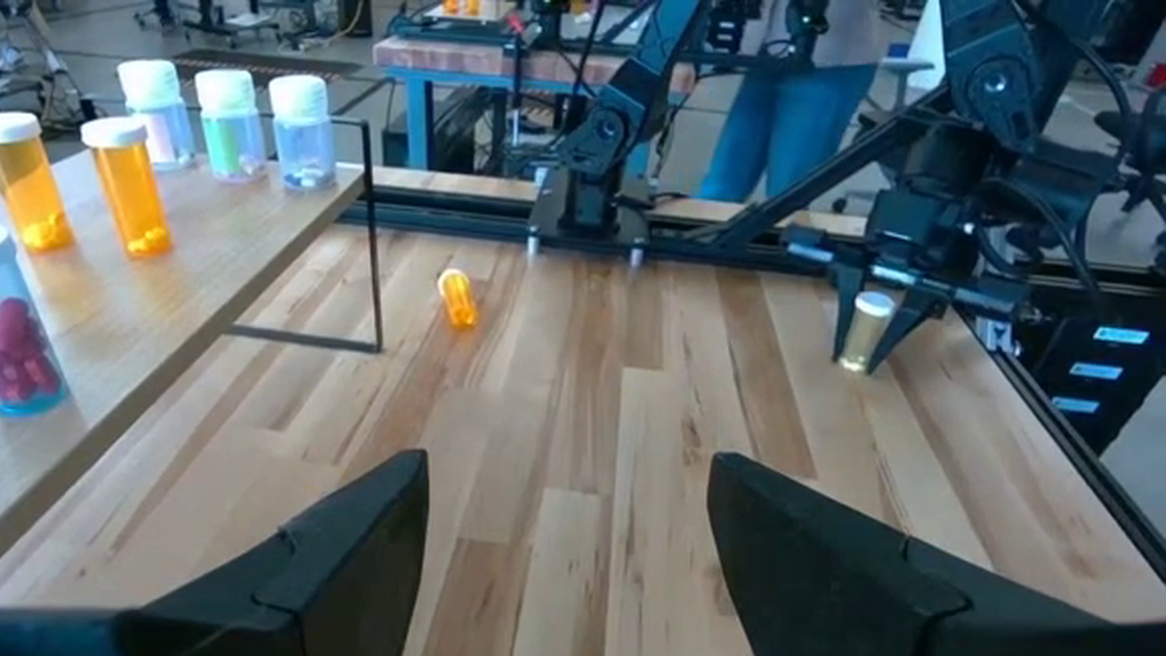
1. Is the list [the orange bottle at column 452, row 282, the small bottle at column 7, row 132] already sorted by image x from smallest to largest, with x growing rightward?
no
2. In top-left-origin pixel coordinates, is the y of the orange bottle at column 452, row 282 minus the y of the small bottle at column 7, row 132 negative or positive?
positive
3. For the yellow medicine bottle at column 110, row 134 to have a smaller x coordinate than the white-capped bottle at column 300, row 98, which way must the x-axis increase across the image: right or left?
right
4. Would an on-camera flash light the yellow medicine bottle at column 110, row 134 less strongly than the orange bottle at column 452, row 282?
no
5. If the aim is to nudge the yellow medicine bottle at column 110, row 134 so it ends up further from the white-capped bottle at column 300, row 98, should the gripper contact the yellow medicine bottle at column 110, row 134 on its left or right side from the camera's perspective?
right
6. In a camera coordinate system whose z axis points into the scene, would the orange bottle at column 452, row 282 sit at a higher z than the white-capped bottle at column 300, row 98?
yes
